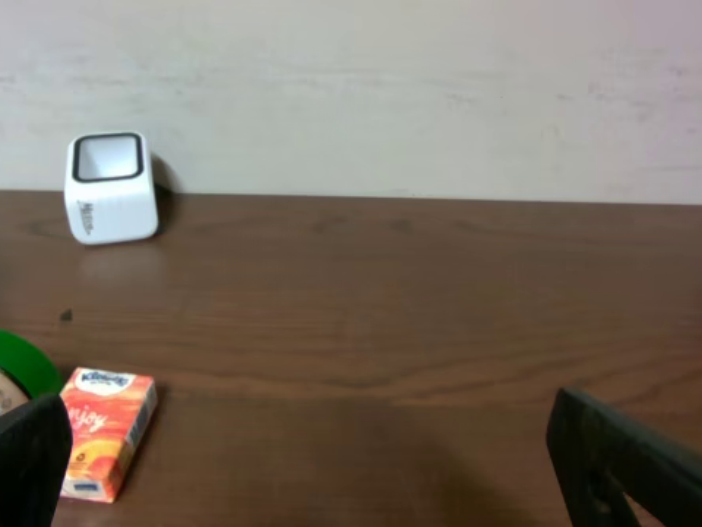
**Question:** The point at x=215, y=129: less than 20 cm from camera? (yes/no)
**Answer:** No.

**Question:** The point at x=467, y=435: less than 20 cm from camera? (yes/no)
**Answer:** No.

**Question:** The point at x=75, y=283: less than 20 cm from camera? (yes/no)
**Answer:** No.

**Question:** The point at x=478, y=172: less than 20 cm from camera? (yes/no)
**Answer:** No.

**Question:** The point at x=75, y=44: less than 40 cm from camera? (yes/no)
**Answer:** No.

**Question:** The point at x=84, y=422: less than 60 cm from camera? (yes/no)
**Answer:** Yes.

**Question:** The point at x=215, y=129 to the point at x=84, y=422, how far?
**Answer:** 39.6 cm.

